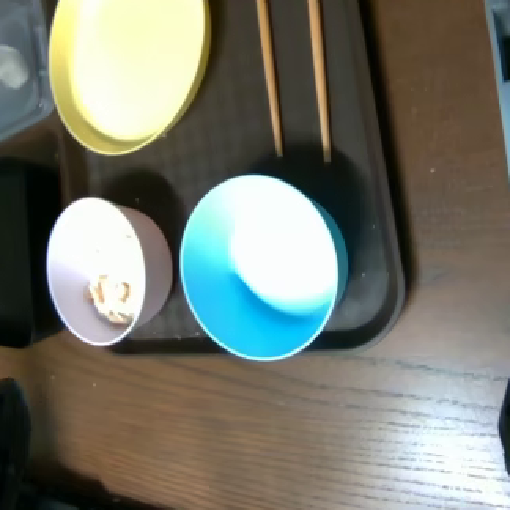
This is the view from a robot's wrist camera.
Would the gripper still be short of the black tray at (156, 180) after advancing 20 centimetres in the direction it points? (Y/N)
Y
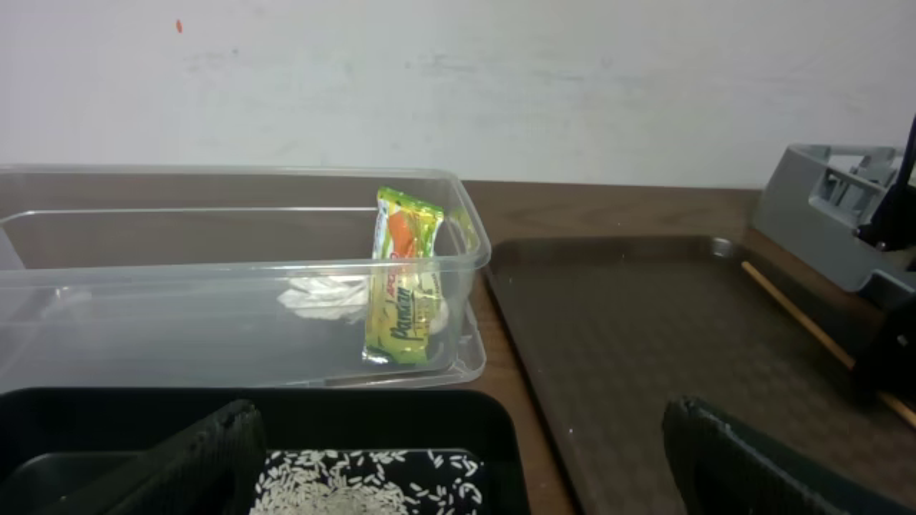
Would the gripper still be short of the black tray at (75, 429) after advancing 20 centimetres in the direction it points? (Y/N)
N
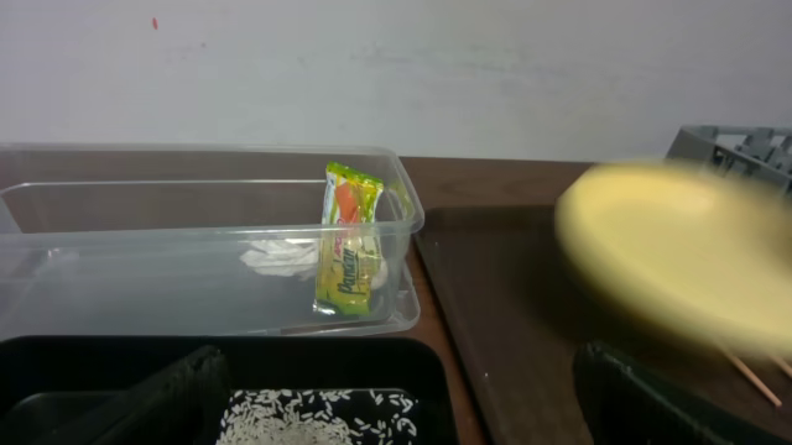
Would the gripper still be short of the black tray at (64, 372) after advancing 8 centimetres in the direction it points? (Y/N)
Y
